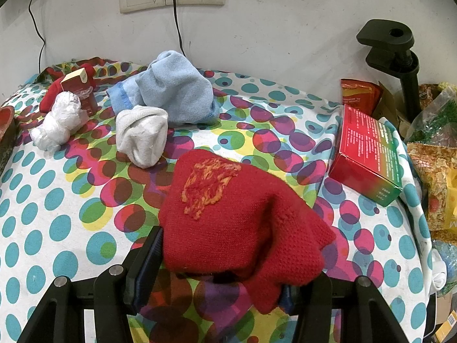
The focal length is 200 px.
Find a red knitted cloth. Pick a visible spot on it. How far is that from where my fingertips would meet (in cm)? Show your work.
Where the fingertips would meet: at (213, 235), depth ≈ 12.9 cm
Red knitted cloth: at (227, 215), depth ≈ 7.9 cm
Ahead = object depth − fingertip depth = 7.9 − 12.9 = -5.0 cm
Right of the fingertips ≈ 0.5 cm
Down from the fingertips ≈ -2.3 cm
Straight-line distance = √(ahead² + right² + down²) = √((-5.0)² + 0.5² + (-2.3)²) = 5.5 cm
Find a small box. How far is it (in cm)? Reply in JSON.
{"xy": [365, 160], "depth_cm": 13.4}
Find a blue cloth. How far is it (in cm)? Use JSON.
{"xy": [171, 84], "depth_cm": 15.4}
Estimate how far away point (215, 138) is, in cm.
18.3
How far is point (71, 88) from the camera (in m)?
0.175
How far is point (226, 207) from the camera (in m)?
0.080
